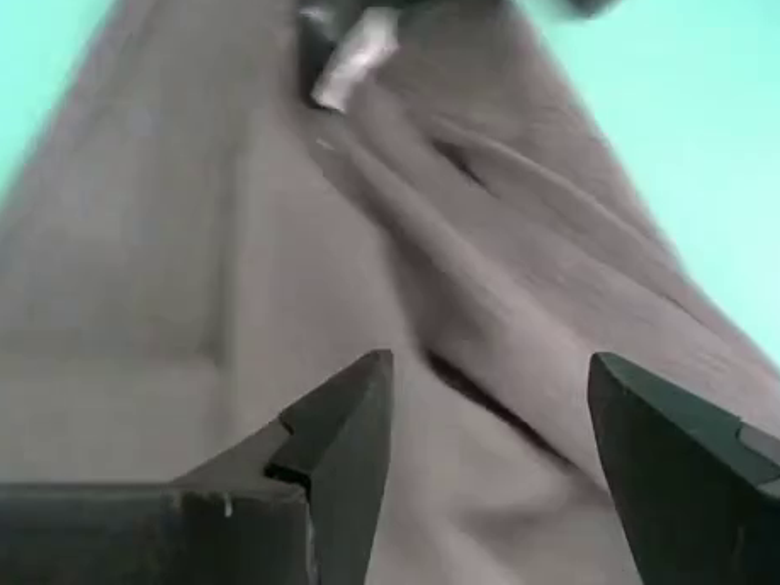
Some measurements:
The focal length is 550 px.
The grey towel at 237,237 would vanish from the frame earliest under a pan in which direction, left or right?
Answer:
right
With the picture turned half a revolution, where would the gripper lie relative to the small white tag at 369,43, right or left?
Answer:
left
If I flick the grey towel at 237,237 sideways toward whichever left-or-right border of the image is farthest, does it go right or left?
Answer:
right
